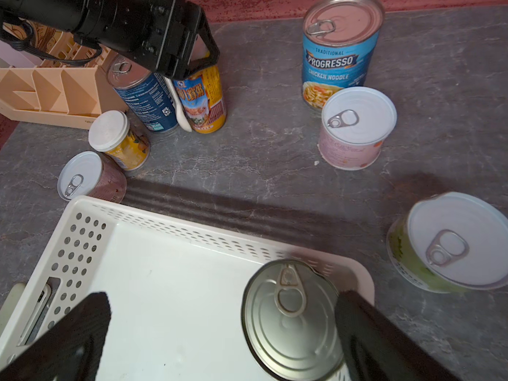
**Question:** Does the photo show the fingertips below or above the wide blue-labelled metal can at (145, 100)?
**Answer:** Below

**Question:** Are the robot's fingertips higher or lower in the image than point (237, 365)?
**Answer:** Higher

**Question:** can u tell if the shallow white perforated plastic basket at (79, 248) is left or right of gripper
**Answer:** left

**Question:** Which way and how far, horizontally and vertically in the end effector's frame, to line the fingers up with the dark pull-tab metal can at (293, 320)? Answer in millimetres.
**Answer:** 53 right, then 81 down

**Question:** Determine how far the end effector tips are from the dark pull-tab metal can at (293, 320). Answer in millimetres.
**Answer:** 109

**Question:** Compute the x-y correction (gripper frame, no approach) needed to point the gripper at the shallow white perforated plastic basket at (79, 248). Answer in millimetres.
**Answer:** 184 left, then 145 down

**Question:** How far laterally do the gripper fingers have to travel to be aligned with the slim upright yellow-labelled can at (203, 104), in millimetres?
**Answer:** 24 left

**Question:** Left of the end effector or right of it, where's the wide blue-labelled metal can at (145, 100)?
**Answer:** left

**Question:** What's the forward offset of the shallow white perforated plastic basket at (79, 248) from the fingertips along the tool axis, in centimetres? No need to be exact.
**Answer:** 18

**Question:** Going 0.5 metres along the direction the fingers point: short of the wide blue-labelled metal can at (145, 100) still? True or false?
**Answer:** False

